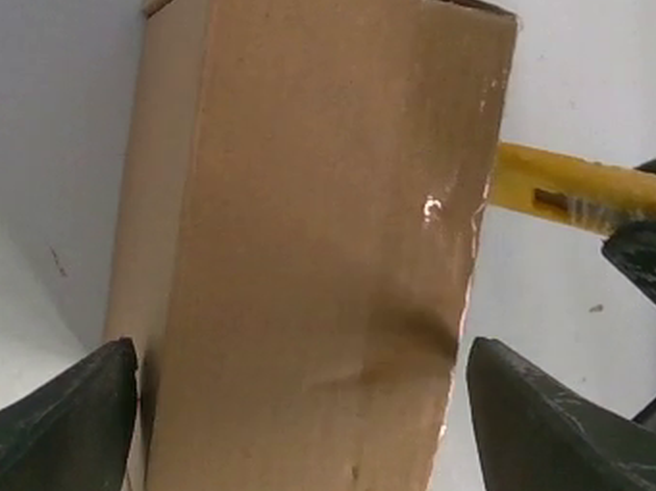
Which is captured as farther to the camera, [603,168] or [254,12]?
[603,168]

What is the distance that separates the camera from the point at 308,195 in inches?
5.40

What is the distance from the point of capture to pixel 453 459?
0.356 m

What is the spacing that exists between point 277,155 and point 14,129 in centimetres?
10.2

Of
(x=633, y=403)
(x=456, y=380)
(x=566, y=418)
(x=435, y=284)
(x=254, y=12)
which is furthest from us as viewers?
(x=633, y=403)

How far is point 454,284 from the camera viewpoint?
15.6cm

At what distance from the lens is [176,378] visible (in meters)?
0.136

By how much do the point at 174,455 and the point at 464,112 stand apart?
0.086m

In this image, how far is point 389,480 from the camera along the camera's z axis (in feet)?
0.527

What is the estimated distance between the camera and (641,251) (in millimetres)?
159

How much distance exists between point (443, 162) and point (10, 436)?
92 millimetres

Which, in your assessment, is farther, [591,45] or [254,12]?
[591,45]

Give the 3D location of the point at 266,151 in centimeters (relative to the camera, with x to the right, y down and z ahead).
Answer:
(-1.1, -1.7, 13.2)

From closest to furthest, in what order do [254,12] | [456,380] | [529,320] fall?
[254,12]
[456,380]
[529,320]

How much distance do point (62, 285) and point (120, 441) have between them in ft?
0.314

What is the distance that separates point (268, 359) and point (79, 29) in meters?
0.117

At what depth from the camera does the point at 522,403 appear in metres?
0.115

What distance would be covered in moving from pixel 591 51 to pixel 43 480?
0.326 m

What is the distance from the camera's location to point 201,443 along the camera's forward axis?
0.141 m

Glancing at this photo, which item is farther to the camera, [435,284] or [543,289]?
[543,289]

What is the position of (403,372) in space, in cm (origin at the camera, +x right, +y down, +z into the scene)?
(1.5, 2.6, 15.6)

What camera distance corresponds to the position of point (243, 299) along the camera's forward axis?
13.8 cm

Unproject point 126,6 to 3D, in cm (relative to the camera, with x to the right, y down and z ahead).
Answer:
(-5.7, -6.8, 21.2)
